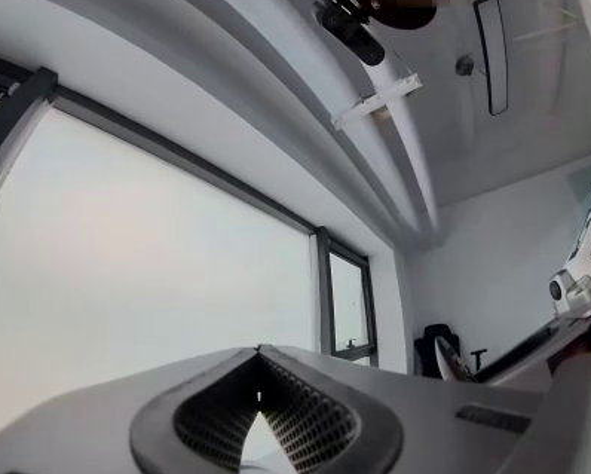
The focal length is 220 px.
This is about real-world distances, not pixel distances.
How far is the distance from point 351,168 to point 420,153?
427 mm

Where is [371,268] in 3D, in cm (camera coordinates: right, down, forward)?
(75.9, 30.4, 220.6)

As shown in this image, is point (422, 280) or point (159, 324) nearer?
point (159, 324)

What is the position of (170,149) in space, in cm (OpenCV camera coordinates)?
(-48.7, -35.6, 76.6)

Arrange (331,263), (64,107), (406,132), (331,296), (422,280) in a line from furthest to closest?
(422,280), (331,263), (331,296), (406,132), (64,107)

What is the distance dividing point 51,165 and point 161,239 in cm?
45.2

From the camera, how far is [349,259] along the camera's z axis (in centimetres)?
191.5

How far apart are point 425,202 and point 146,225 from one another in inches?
77.76

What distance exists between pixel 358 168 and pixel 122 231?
1.320m

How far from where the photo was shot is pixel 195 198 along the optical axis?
88.5 centimetres

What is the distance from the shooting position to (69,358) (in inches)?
14.42

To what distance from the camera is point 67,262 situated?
1.419 feet

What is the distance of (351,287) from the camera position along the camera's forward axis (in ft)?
6.168

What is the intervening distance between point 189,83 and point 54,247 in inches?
25.24

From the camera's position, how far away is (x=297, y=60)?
2.384 ft

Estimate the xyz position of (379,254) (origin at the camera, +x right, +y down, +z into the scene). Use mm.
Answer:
(830, 173, 2202)

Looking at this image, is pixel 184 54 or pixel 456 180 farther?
pixel 456 180

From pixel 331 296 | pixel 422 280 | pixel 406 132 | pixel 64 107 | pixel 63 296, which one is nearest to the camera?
pixel 63 296

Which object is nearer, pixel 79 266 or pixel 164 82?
pixel 79 266

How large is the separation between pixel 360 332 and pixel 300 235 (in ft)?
3.429

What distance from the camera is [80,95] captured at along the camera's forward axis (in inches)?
19.01

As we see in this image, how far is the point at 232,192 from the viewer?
1.055m

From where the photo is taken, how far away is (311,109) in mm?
984
